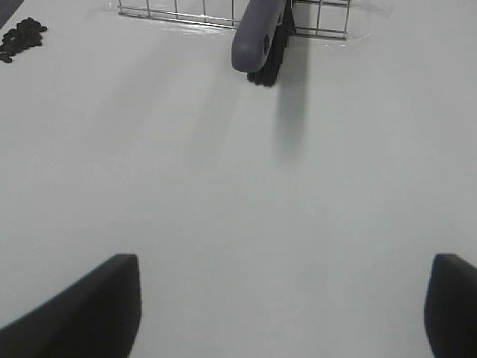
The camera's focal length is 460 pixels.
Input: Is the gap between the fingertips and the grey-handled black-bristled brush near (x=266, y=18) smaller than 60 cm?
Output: Yes.
